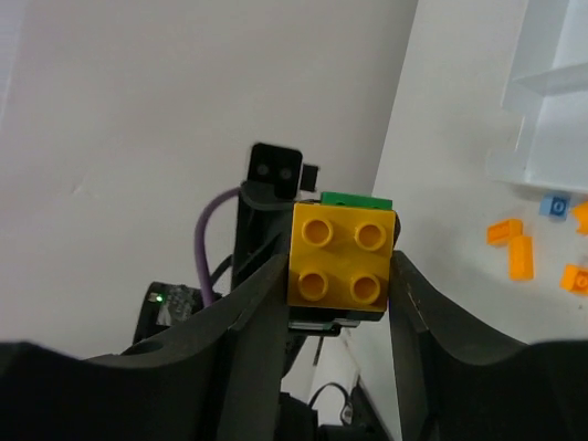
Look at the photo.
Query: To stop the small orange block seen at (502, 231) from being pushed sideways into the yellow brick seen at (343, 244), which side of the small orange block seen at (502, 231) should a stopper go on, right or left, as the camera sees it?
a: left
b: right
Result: a: left
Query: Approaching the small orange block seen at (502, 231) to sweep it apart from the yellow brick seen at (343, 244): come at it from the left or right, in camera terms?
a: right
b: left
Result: b: left
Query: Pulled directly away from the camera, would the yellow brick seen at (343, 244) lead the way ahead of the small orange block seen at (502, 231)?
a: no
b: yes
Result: a: no
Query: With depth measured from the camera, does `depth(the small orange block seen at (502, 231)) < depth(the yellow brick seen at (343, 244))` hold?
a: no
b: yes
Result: a: no
